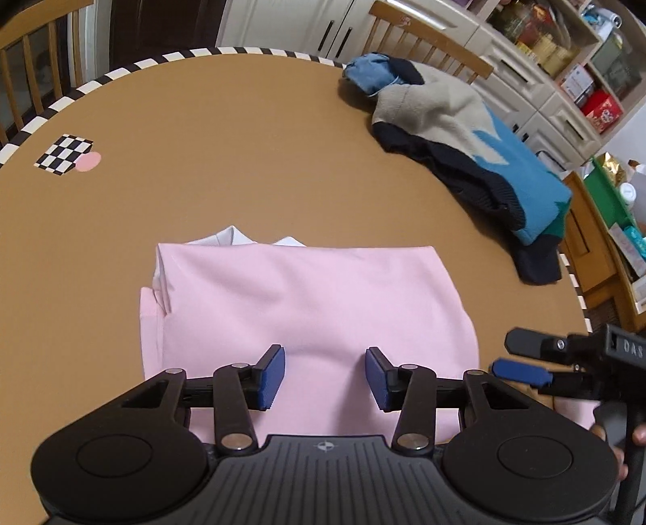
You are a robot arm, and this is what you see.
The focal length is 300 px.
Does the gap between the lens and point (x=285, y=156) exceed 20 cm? yep
